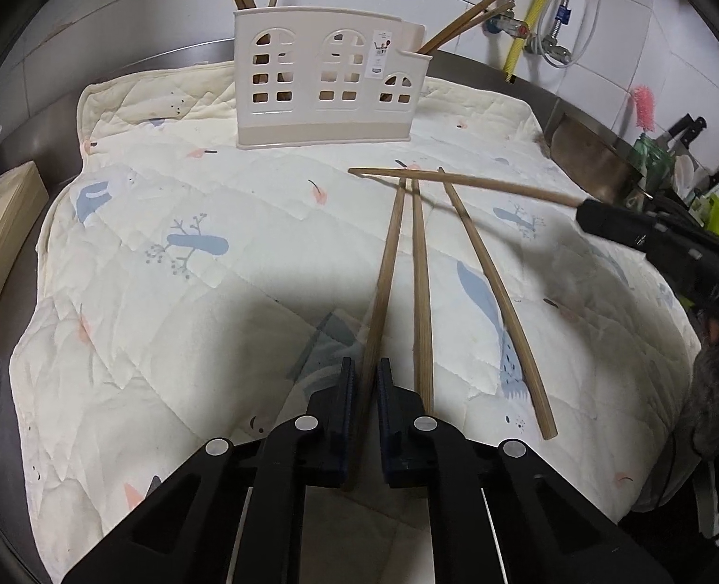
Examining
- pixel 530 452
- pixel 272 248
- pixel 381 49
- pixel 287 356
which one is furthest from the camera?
pixel 381 49

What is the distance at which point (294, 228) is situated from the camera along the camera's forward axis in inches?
7.10

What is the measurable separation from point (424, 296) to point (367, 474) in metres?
0.097

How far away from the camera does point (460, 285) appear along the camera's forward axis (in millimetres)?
168

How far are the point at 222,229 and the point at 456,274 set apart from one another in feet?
0.501

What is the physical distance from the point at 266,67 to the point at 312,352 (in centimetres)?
23.7

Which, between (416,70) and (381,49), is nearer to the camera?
(381,49)

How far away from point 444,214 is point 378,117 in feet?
0.453

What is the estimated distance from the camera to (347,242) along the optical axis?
0.178 m

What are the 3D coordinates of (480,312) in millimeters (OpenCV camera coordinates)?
(70, 12, 157)

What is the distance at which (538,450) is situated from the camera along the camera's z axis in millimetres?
108

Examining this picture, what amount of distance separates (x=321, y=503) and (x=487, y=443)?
78mm

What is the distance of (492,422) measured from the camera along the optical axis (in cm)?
11.8

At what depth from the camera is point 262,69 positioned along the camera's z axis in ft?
0.612

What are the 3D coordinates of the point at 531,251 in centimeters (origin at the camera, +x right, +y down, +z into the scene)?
(13.8, -3.3, 20.3)

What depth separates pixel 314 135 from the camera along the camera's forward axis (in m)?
0.254

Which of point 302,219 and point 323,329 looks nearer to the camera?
point 323,329

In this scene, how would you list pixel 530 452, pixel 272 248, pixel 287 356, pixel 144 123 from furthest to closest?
1. pixel 144 123
2. pixel 272 248
3. pixel 287 356
4. pixel 530 452

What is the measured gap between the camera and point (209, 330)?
0.128 metres

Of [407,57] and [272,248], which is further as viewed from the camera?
[407,57]

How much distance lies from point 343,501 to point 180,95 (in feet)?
1.256

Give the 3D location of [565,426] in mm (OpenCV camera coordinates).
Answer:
(113, 74, 117)

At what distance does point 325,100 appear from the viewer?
0.229 metres
